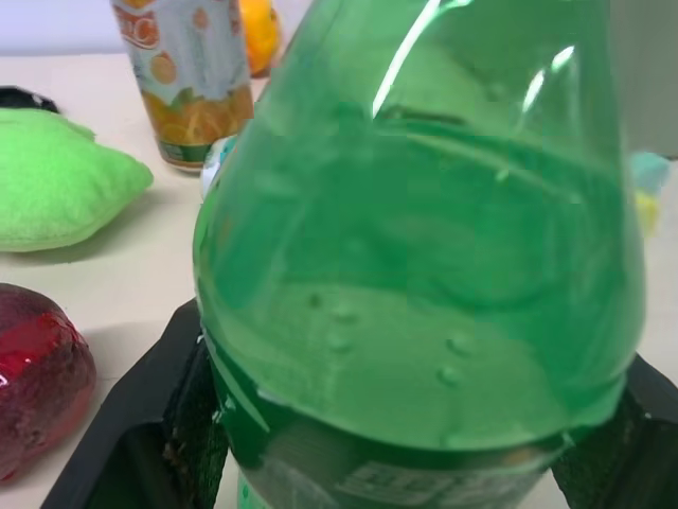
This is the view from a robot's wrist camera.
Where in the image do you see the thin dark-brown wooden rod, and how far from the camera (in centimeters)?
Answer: I can't see the thin dark-brown wooden rod here.
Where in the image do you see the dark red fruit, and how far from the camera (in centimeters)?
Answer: <37, 387>, 13.0cm
